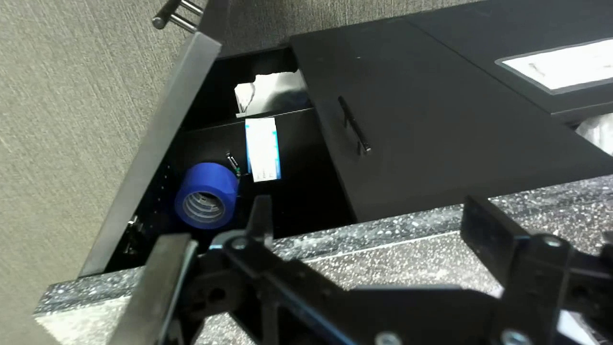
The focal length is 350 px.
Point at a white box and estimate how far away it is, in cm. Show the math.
Position in the image: (262, 150)
Endpoints: (246, 151), (278, 147)
Span in pixels = sqrt((278 - 246)**2 + (151 - 147)**2) = 32 px
Real span ~ 6.0 cm
Depth = focal length * real span / span in pixels = 350 * 6.0 / 32 = 65.6 cm
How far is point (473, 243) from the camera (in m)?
0.152
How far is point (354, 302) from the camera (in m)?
0.082
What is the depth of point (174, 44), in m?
0.992
